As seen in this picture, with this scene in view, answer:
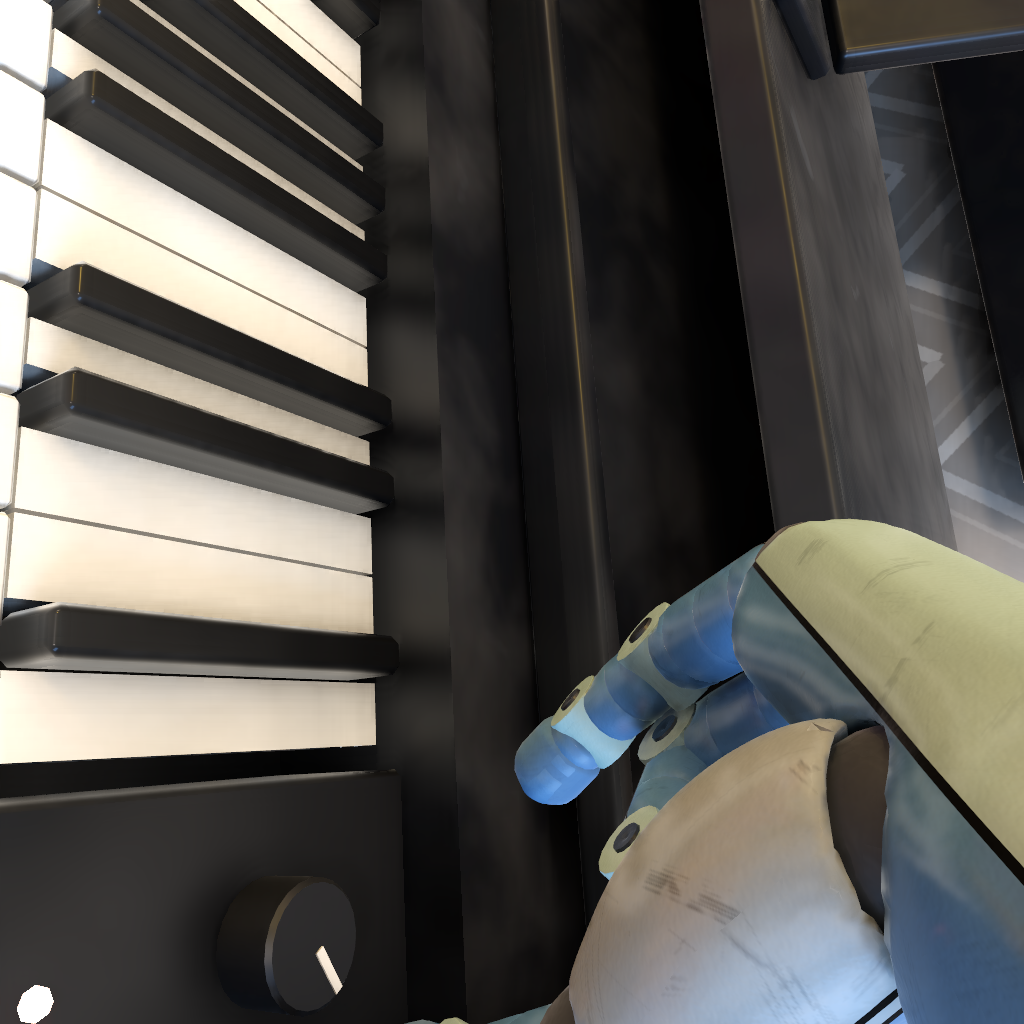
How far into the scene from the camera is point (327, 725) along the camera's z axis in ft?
0.74

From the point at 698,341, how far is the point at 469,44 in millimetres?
136

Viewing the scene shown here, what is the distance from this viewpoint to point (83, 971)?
0.517 ft

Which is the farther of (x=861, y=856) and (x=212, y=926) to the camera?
(x=212, y=926)

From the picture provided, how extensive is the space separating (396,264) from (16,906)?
0.652 feet

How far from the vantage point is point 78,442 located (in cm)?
18.2

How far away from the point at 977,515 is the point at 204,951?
18.33 inches

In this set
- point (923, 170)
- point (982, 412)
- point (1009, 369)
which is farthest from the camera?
point (923, 170)

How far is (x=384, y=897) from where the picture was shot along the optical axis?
0.736 ft

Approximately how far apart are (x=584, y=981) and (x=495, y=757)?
0.17 meters

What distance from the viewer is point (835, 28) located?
322mm

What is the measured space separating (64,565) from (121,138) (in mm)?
98

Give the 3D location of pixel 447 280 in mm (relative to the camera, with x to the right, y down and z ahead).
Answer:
(-20, -72, 274)

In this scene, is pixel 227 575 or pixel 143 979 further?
pixel 227 575

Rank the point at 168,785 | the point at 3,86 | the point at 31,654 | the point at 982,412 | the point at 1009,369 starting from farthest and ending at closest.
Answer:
the point at 982,412 > the point at 1009,369 > the point at 168,785 > the point at 3,86 > the point at 31,654

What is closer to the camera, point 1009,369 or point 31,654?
point 31,654

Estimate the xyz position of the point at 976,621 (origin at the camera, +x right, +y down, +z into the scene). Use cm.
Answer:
(3.9, 0.9, 7.4)

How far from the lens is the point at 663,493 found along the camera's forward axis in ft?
1.00

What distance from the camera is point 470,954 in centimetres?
22.2

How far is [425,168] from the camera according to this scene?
27.9cm

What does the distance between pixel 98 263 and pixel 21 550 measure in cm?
6.7

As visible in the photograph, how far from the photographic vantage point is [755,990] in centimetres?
7.0

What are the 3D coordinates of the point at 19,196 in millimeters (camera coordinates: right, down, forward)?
(-101, -65, 181)
